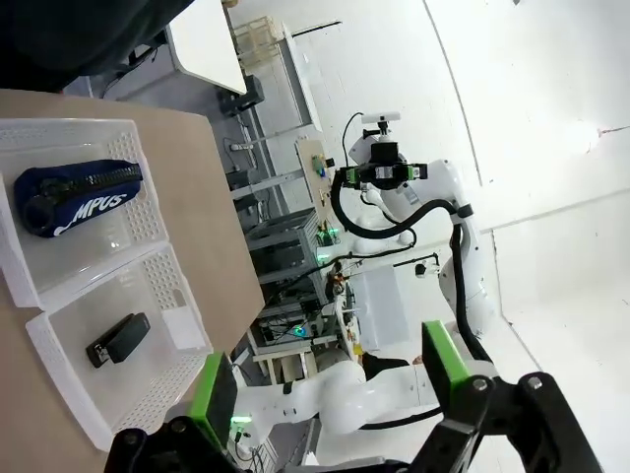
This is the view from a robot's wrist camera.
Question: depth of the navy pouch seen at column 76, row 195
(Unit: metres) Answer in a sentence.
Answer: The camera is 0.37 meters from the navy pouch seen at column 76, row 195.

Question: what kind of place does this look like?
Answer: a robotics lab or workshop

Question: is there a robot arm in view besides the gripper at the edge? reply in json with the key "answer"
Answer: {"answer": "yes"}

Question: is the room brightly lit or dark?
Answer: brightly lit

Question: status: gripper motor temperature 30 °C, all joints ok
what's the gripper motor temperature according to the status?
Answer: 30 °C

